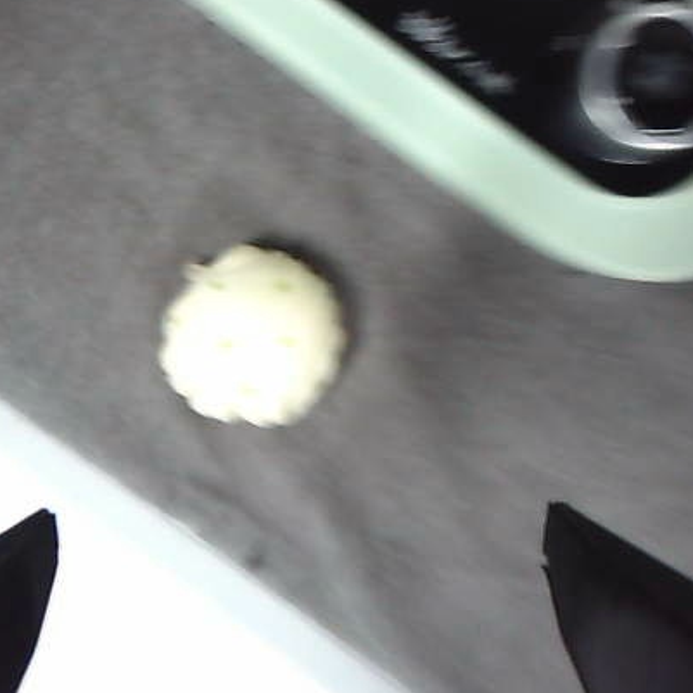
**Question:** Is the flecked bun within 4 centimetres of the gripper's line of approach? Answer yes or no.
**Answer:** Yes.

